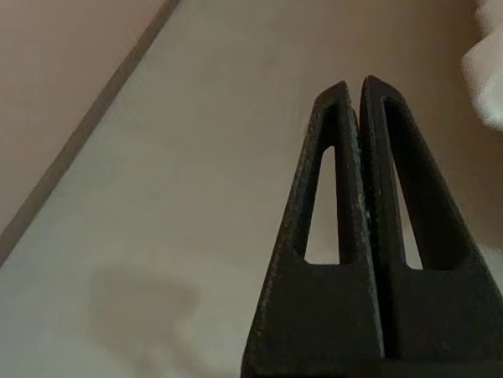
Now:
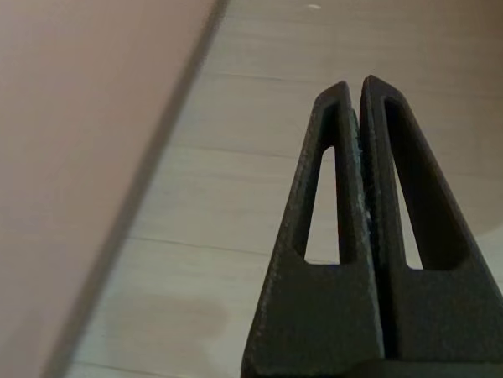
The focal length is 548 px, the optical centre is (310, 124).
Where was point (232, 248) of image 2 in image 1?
[140, 233]
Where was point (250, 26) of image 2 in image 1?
[197, 25]
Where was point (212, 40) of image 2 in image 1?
[159, 33]
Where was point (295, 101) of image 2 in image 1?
[224, 106]
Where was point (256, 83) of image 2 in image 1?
[192, 82]
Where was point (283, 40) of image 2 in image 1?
[225, 45]
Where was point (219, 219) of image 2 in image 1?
[132, 205]
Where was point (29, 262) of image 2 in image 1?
out of view
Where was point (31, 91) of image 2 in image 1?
out of view
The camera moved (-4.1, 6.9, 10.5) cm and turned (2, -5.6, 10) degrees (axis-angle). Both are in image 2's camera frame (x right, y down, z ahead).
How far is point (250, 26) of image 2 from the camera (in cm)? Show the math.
Match in image 1: (197, 25)
Lens distortion: small
Corrected for the turn = (197, 25) rotated by (-2, 5.6, -10) degrees = (239, 62)
Parallax in y = 62 - 26 = 36 px
Pixels from centre = 62 - 124 = -62 px
Depth = (focal length · move down - pixels from centre · move ahead) / parallax = (548 · 6.9 - (-62) · 10.5) / 36 = (3781.2 - (-651)) / 36 = 4432.2 / 36 = 123.1 cm
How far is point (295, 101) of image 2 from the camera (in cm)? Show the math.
Match in image 1: (224, 106)
Lens distortion: small
Corrected for the turn = (224, 106) rotated by (-2, 5.6, -10) degrees = (278, 136)
Parallax in y = 136 - 101 = 35 px
Pixels from centre = 136 - 124 = 12 px
Depth = (focal length · move down - pixels from centre · move ahead) / parallax = (548 · 6.9 - 12 · 10.5) / 35 = (3781.2 - 126) / 35 = 3655.2 / 35 = 104.4 cm
